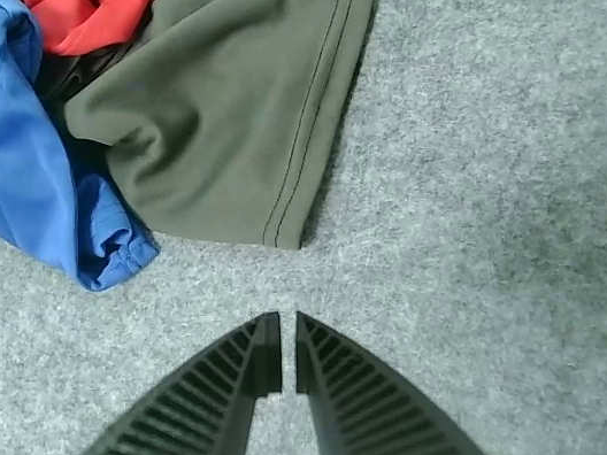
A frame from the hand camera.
Q1. How far into the scene is pixel column 332, row 294, counting from the camera?
A: 84.5 cm B: 38.0 cm C: 56.7 cm D: 25.5 cm
A1. D

Q2. Find which of pixel column 110, row 12 and pixel column 525, row 249 lies farther from the camera.
A: pixel column 525, row 249 B: pixel column 110, row 12
A2. B

Q3. Which sits in front relative to the camera, pixel column 95, row 324 or pixel column 458, row 62?
A: pixel column 458, row 62 B: pixel column 95, row 324
A3. A

Q4. depth of pixel column 74, row 240
A: 13.4 cm B: 27.7 cm
A4. B

